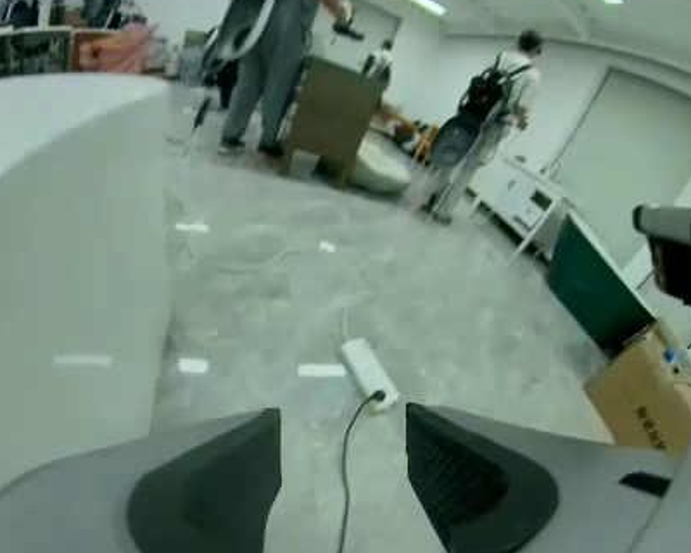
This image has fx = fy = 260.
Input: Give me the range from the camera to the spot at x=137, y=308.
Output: 1.2 feet.
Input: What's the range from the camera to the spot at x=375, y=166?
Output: 6.0 feet from the camera.
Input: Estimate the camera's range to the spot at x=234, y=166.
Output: Looks like 4.9 feet.
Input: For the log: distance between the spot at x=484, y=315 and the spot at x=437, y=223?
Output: That's roughly 3.4 feet.
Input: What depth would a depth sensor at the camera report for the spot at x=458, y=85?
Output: I'd say 12.7 feet.
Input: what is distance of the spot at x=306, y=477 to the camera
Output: Approximately 1.6 feet.
